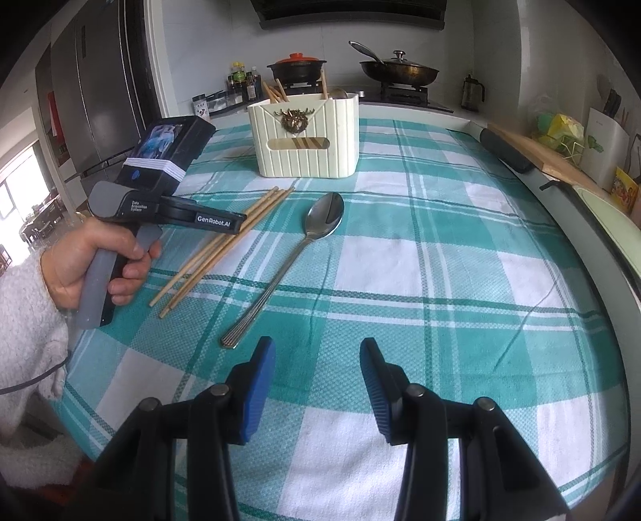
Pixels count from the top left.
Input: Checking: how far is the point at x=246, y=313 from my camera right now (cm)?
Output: 19.8 centimetres
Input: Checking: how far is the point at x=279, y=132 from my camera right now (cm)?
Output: 31.6 centimetres
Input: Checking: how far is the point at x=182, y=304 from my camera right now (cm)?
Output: 20.8 centimetres
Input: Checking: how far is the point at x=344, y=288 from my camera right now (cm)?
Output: 21.0 centimetres
